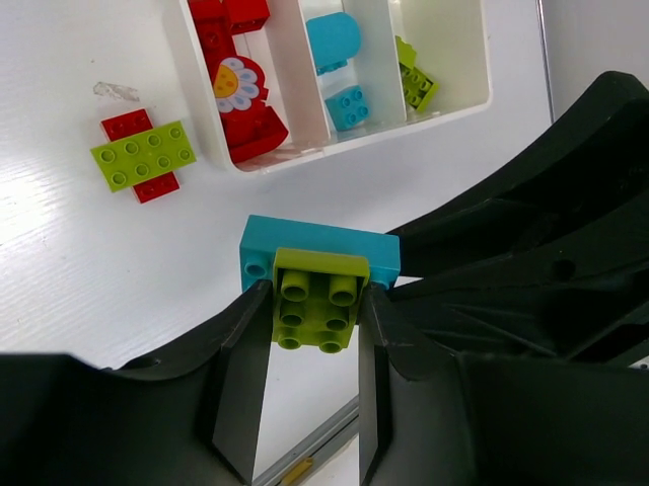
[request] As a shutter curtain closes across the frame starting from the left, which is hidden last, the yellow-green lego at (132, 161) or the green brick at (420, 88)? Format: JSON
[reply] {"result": "the green brick"}
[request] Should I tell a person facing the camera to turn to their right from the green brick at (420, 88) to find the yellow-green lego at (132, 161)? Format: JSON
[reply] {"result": "yes"}
